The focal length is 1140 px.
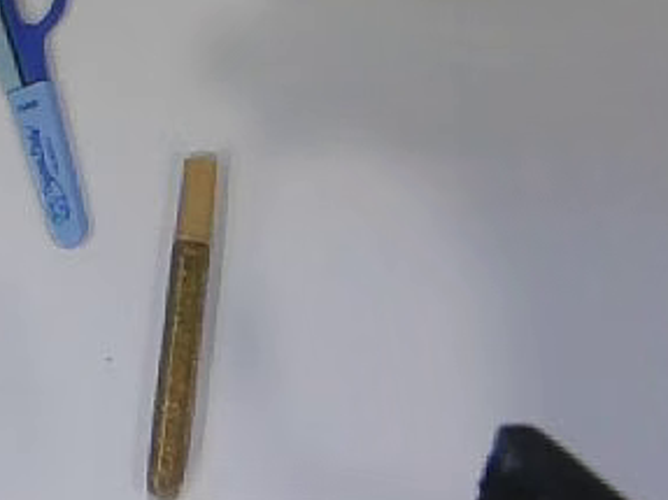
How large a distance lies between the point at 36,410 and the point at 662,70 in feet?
0.876

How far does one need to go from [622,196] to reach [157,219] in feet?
0.567

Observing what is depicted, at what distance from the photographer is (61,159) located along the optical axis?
44.5 cm

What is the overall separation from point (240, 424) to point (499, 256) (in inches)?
4.49

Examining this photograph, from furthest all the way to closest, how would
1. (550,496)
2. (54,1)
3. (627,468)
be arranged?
(54,1), (627,468), (550,496)

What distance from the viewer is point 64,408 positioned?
0.439 m

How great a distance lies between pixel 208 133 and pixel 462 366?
131mm

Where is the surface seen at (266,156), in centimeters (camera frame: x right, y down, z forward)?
(-2.6, -3.6, 44.3)

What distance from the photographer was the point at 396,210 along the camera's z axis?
43.5 centimetres

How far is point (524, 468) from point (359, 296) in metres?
0.324

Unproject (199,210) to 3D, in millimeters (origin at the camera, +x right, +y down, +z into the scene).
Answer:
(-51, -15, 434)

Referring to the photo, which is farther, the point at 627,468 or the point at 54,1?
the point at 54,1

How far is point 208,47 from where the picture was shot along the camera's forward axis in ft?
1.480

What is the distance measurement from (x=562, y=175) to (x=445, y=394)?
0.090 meters

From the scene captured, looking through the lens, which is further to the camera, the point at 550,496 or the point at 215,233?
the point at 215,233

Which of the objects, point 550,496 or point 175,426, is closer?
point 550,496

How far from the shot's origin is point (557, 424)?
42.0cm

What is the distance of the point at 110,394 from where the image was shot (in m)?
0.438

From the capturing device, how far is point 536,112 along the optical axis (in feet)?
1.422

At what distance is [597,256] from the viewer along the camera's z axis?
42.5cm

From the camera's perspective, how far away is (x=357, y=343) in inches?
16.95

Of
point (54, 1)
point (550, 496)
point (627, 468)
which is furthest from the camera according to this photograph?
point (54, 1)

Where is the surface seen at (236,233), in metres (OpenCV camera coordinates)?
(-0.038, -0.006, 0.440)
